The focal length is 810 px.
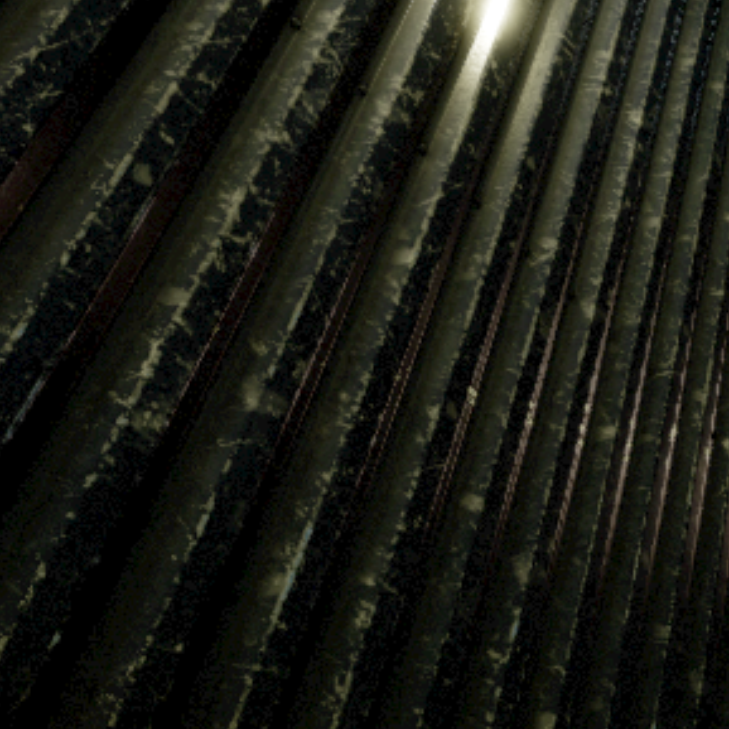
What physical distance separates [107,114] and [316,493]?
2.08ft

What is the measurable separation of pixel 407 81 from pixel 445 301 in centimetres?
44

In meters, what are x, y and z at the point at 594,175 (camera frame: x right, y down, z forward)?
(0.57, -0.46, 2.00)

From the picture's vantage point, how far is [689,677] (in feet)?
5.92

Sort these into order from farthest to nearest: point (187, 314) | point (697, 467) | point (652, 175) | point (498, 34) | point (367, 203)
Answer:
point (652, 175) → point (697, 467) → point (498, 34) → point (367, 203) → point (187, 314)

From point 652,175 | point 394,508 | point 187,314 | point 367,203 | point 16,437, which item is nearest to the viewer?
point 16,437

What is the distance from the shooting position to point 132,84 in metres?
1.27

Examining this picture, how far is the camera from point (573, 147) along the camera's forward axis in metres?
1.97

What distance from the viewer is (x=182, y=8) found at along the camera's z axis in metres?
1.36

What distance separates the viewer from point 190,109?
4.34 ft

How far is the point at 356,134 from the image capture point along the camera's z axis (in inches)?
60.4

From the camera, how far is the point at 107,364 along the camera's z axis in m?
1.14

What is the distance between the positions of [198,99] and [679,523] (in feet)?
4.71

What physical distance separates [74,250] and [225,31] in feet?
1.61

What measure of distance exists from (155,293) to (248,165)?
294mm

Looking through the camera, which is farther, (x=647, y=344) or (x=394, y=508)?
(x=647, y=344)

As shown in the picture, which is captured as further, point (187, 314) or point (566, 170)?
point (566, 170)

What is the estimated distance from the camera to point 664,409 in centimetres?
198

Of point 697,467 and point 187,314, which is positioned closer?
point 187,314

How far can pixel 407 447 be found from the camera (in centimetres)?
143

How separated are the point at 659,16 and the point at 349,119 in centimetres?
137

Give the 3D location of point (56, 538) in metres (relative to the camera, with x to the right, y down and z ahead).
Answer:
(-0.39, 0.22, 1.04)

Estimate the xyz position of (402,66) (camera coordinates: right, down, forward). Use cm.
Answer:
(8, -58, 165)
